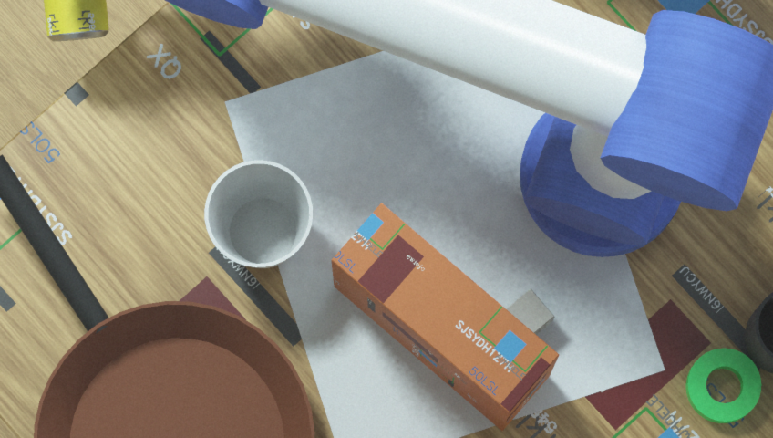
**depth of the spot at pixel <87, 48>
Measure in meters.**
3.54

**How far back from the lens is the cup at pixel <258, 213>, in meters?**
2.89

**Which object, the spot at pixel <768, 202> or the spot at pixel <8, 433>, has more distance to the camera?**
spot at pixel <8, 433>

**How far does the spot at pixel <272, 176> lie from the point of view of this shot, in meters?**
2.83

